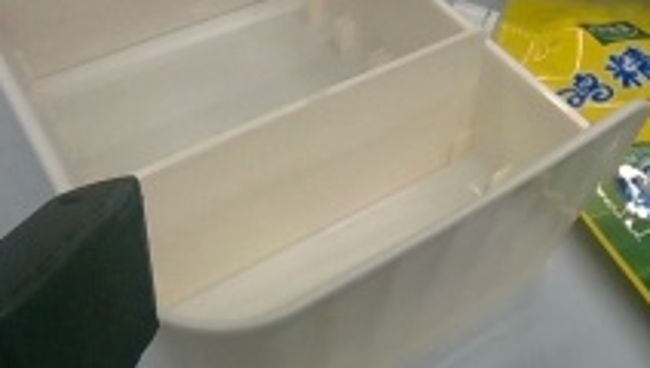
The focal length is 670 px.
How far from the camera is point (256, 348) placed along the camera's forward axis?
121 millimetres

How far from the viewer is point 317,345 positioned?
136mm

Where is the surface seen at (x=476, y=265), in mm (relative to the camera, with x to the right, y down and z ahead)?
(38, 20, 162)

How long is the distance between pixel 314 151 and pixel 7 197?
0.12 metres

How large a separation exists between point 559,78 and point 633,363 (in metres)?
0.12

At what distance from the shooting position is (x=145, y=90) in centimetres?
27.9

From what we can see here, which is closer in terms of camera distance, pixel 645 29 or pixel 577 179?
pixel 577 179

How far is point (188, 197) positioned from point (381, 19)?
0.12 m

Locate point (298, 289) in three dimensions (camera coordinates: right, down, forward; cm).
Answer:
(-0.8, 3.5, 21.7)

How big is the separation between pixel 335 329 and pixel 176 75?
18.0 centimetres

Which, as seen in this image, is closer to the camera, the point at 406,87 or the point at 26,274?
the point at 26,274

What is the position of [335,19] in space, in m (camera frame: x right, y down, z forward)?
(0.005, -0.070, 0.294)

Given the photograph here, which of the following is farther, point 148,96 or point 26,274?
point 148,96

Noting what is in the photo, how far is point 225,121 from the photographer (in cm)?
26.8

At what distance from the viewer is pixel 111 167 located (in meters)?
0.25

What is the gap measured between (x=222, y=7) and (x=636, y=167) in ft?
0.61

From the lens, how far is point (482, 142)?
23.7 cm

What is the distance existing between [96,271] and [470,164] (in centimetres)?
18.2

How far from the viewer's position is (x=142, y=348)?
0.317 feet

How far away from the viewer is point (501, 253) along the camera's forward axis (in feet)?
0.55

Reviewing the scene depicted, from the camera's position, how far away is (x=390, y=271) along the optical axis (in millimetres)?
127

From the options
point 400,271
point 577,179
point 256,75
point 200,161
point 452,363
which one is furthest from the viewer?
point 256,75

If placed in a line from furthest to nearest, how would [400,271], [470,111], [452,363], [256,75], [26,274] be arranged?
[256,75], [470,111], [452,363], [400,271], [26,274]
